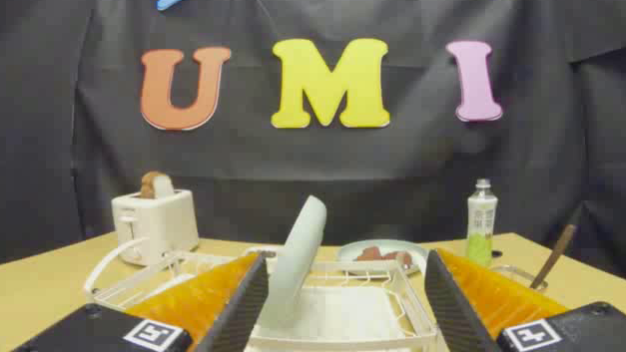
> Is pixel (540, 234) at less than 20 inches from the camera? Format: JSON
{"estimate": false}
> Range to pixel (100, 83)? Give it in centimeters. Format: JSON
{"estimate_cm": 85.4}
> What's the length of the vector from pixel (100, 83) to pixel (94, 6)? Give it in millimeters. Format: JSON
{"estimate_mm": 357}
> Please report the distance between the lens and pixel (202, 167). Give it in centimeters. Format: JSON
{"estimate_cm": 93.4}
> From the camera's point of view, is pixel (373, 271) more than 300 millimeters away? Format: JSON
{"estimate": true}
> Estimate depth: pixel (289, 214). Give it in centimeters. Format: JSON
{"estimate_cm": 94.0}
